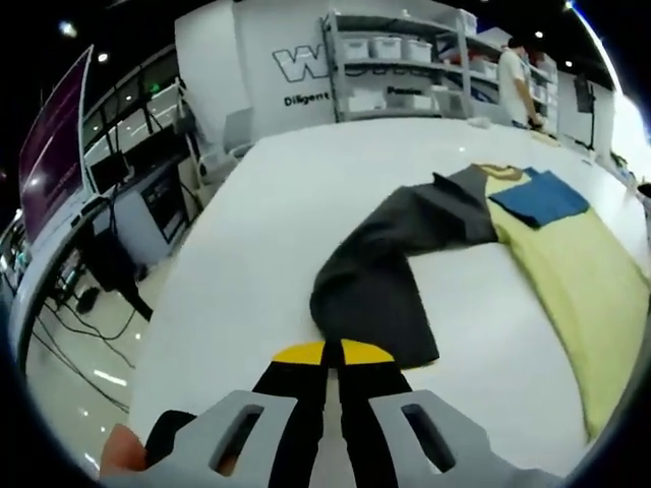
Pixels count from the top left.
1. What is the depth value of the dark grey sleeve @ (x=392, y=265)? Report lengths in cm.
17.2 cm
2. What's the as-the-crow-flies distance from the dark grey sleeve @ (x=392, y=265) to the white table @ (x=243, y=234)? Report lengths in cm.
18.3 cm
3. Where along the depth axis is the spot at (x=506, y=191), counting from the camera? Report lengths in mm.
243 mm
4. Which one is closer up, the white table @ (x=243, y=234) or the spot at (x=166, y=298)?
the spot at (x=166, y=298)
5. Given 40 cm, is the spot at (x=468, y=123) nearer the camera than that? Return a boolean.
false
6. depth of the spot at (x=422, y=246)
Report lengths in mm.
187 mm
